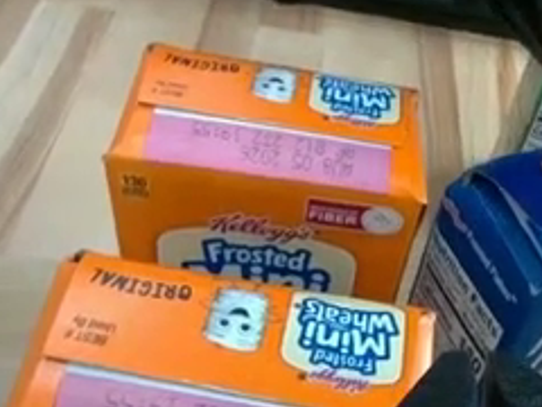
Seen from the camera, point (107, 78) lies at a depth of 451 mm.
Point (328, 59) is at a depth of 484 mm.
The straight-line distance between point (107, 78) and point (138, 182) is 289 mm.
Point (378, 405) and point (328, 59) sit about 381 mm from each other.
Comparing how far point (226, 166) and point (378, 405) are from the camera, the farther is point (226, 166).
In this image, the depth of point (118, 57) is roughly 465 mm.
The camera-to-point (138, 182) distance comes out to 176 mm.
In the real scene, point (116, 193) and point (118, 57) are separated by 302 mm, point to point.
